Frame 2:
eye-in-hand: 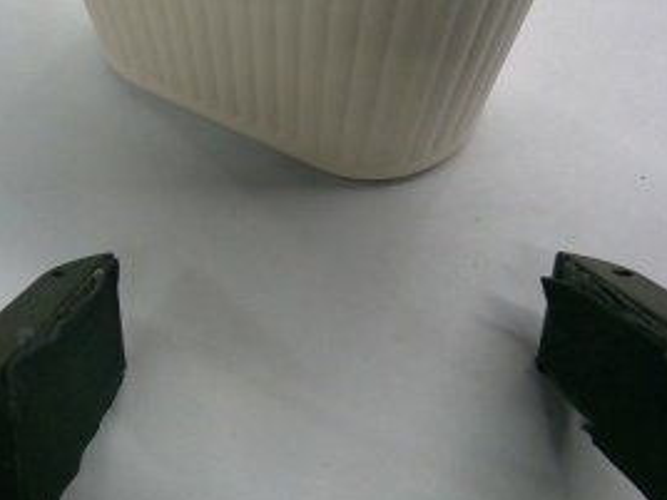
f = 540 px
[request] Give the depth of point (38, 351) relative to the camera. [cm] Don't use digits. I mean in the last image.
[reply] Six centimetres
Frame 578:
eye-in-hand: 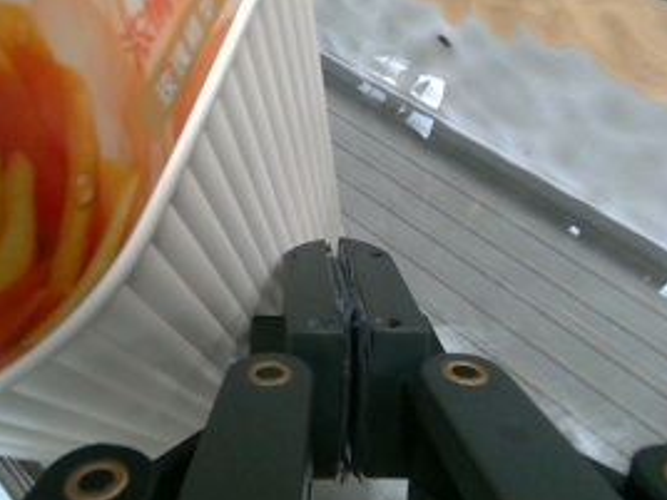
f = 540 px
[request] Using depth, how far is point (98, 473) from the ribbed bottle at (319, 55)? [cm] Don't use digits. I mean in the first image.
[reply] Eight centimetres
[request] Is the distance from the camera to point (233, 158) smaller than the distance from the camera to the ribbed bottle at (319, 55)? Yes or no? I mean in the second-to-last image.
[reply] No
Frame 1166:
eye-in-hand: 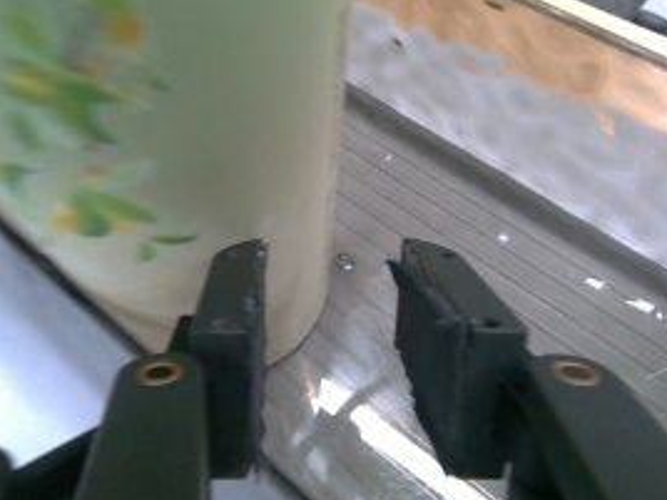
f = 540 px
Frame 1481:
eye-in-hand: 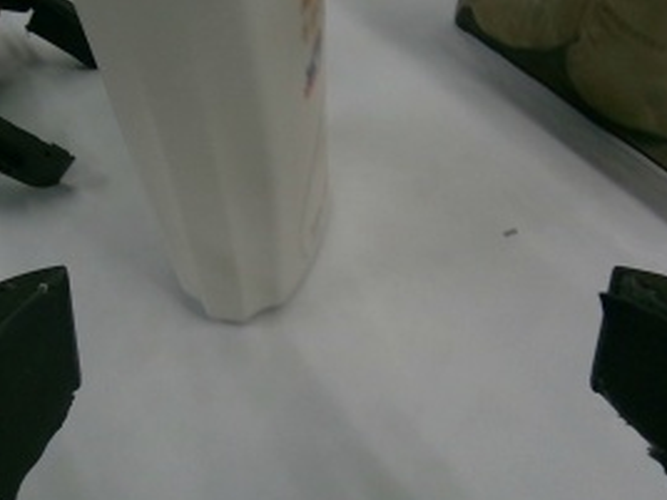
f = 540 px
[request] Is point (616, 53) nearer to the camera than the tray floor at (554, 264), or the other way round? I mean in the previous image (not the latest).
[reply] Point (616, 53)
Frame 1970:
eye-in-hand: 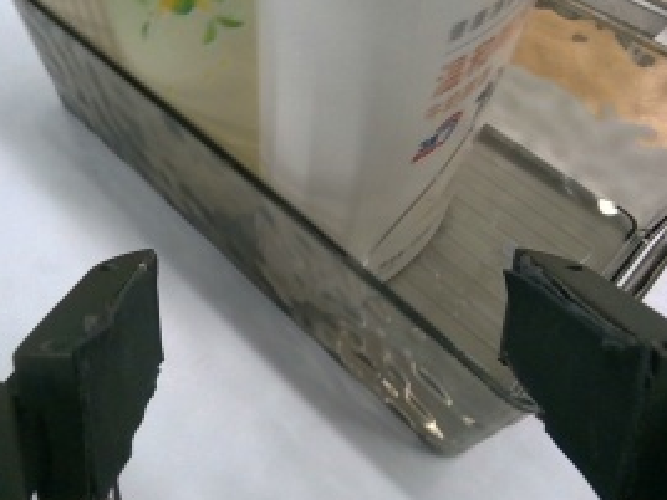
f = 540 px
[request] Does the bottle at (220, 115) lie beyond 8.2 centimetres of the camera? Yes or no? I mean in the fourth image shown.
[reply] Yes
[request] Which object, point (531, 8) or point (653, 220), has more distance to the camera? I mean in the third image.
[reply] Point (653, 220)
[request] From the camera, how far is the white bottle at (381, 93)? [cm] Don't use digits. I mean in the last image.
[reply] Thirteen centimetres
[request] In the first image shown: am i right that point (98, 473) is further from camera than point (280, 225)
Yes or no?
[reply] No
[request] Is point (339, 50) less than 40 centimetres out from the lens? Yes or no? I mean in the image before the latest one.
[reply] Yes
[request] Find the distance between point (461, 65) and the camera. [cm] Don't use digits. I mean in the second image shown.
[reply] Seventeen centimetres
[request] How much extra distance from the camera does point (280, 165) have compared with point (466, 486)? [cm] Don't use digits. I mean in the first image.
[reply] Three centimetres
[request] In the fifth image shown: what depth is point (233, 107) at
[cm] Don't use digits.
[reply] Eighteen centimetres
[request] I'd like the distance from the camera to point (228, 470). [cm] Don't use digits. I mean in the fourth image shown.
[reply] Seventeen centimetres
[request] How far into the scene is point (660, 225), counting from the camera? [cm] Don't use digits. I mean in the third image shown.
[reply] Twenty centimetres
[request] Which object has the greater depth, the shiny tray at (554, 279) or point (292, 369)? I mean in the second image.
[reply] The shiny tray at (554, 279)
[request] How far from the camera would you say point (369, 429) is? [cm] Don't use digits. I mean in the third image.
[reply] Eighteen centimetres
